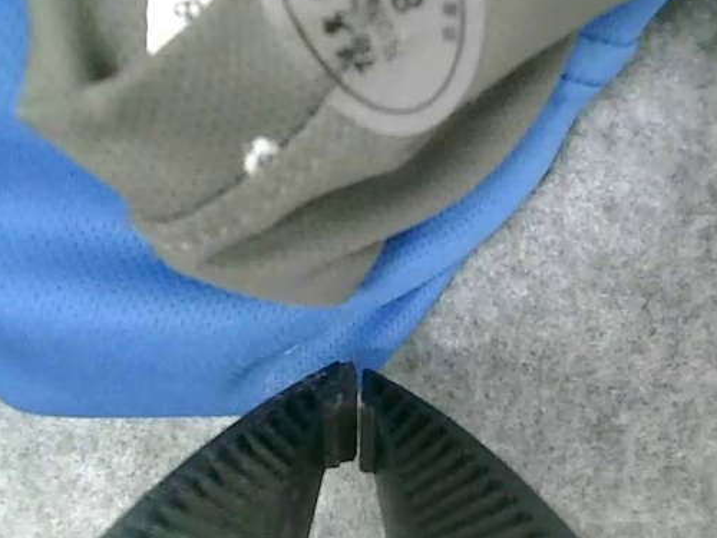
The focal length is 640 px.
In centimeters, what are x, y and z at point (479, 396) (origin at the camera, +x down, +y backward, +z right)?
(2.7, -13.5, 2.6)

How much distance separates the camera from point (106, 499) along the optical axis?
0.450 feet

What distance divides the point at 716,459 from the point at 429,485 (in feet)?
0.248

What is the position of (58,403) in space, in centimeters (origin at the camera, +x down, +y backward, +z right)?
(2.7, -13.5, -6.0)

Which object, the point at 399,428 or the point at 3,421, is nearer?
the point at 399,428

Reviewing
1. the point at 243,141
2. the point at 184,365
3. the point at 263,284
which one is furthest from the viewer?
the point at 184,365

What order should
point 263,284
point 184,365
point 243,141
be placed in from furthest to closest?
point 184,365 > point 263,284 > point 243,141

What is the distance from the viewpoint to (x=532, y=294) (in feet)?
0.447

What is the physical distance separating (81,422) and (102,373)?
0.018 metres

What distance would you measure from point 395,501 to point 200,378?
5.3cm

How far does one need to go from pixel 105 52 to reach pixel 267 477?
0.201 ft

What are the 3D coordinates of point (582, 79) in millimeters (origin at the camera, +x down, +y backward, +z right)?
(-38, -128, 45)

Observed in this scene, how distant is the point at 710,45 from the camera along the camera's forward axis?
13.9cm

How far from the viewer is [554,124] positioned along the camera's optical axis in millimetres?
129

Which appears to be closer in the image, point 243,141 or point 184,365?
point 243,141

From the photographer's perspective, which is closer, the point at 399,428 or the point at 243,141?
the point at 243,141

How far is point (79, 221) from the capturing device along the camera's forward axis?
11.6cm

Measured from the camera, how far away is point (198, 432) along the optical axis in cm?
13.7

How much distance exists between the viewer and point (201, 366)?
12.7 cm

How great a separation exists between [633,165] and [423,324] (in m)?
0.057

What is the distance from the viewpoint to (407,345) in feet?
0.449

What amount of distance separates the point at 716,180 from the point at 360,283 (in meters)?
0.082

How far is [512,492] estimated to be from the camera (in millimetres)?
90
